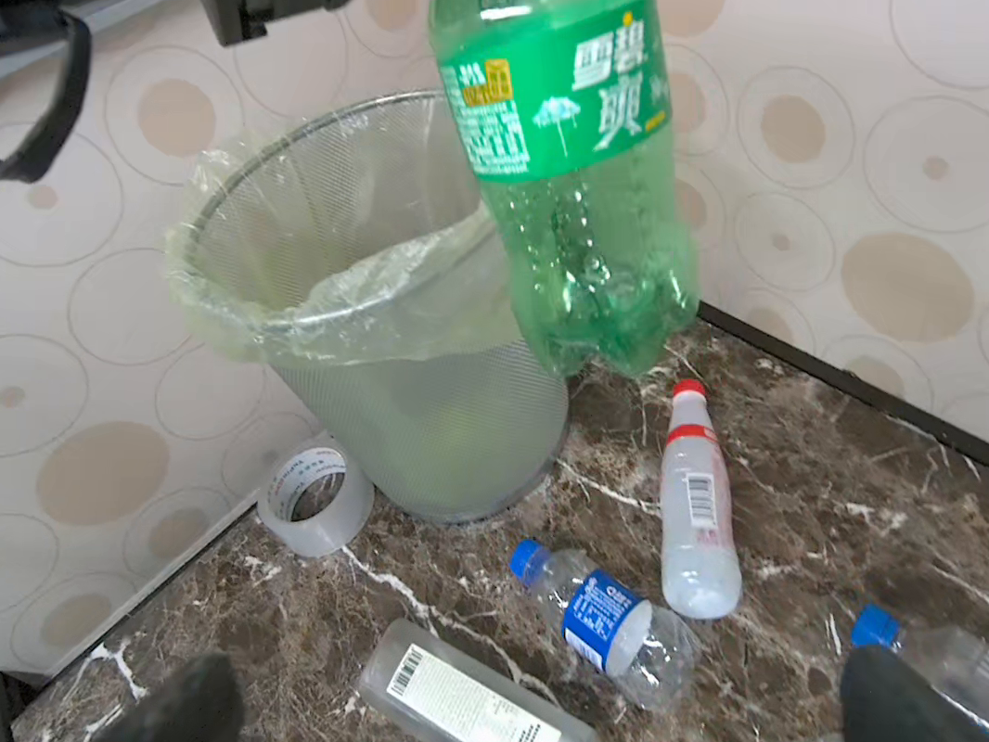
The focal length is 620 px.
With the camera held level facing south, which way from centre lies the tape roll, east or west?

east

If someone looks at a mirrored copy of this photo, which side, left or right, should they search for the tape roll?

right

Using a depth slice that isolates whichever of the white-label bottle at [703, 582] and the green-labelled bottle at [543, 21] is nearer, would the slice exclude the green-labelled bottle at [543, 21]?

no

Were the white-label bottle at [703, 582] and the green-labelled bottle at [543, 21] swapped, would the camera then see the white-label bottle at [703, 582] to the left or right of the green-labelled bottle at [543, 21]?

left

If you guide a person facing the camera toward the white-label bottle at [703, 582] by clock directions, with 12 straight ahead, is it closer to 9 o'clock or 3 o'clock?

9 o'clock

If both were identical tools, which would look larger to this wrist camera, the green-labelled bottle at [543, 21] or the tape roll?

the green-labelled bottle

